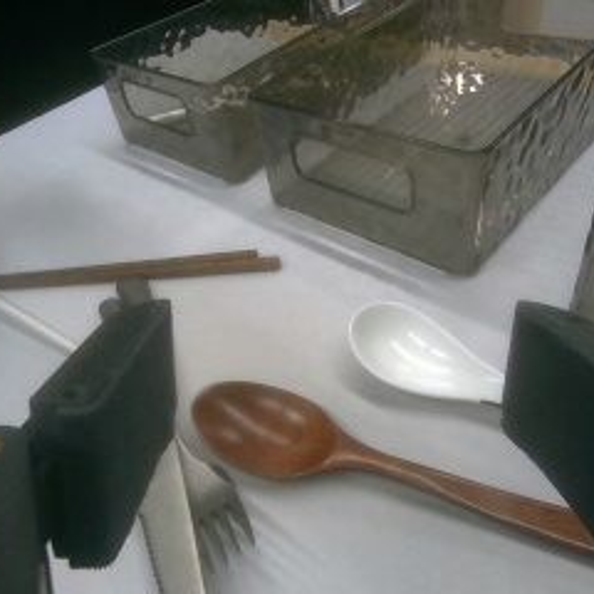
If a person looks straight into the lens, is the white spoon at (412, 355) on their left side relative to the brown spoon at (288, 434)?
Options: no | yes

yes

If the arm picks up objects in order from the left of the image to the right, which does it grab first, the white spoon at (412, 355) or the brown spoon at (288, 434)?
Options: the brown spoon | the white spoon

the brown spoon

